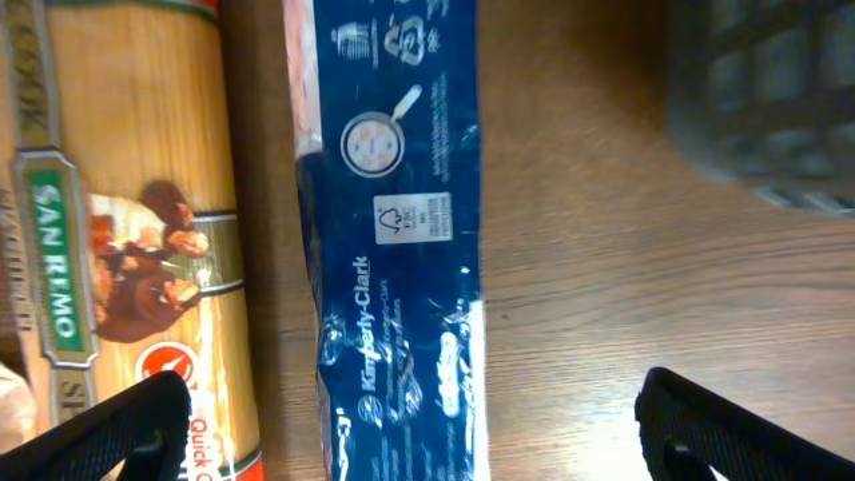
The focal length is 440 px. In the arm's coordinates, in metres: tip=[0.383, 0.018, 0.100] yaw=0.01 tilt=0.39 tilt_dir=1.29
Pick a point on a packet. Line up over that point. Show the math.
Packet: at (381, 52)
Spot straight below the gripper: (412, 348)
Error right in the picture ≈ -0.009 m
Error up in the picture ≈ 0.082 m
Picture right, in the arm's axes = (cos(yaw), sin(yaw)) = (cos(0.01), sin(0.01)) = (1.000, 0.010)
Picture up, in the arm's axes = (-sin(yaw), cos(yaw)) = (-0.010, 1.000)
Move = error right · picture right + error up · picture up = -0.009 · (1.000, 0.010) + 0.082 · (-0.010, 1.000) = (-0.010, 0.082) m
New position = tip + move = (0.383, 0.018) + (-0.010, 0.082) = (0.373, 0.100) m
Distance to move = √((-0.010)² + 0.082²) = 0.083 m
Already lined up (within 0.02 m)? 0.083 ≥ 0.02, so no
